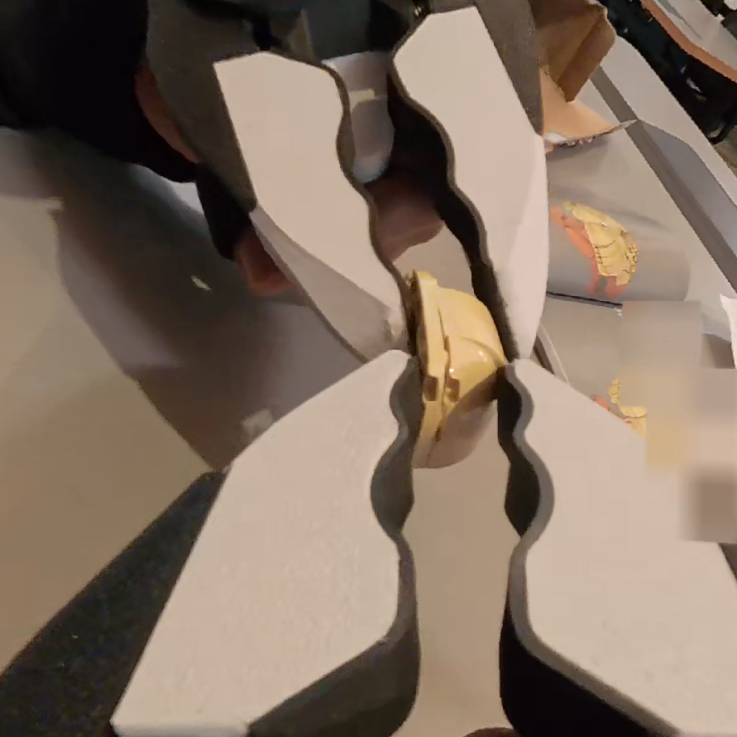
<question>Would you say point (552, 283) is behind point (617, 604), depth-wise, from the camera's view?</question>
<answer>yes</answer>
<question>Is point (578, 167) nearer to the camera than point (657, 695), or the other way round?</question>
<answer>Between point (657, 695) and point (578, 167), the one more in the foreground is point (657, 695).</answer>
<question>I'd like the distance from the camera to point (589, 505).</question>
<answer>The camera depth at point (589, 505) is 8.5 centimeters.</answer>
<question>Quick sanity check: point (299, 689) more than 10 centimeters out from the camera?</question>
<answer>no</answer>
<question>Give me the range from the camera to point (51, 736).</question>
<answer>The camera depth at point (51, 736) is 6.5 centimeters.</answer>
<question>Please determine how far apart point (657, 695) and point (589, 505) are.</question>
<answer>From point (657, 695) to point (589, 505) it is 2.8 centimeters.</answer>
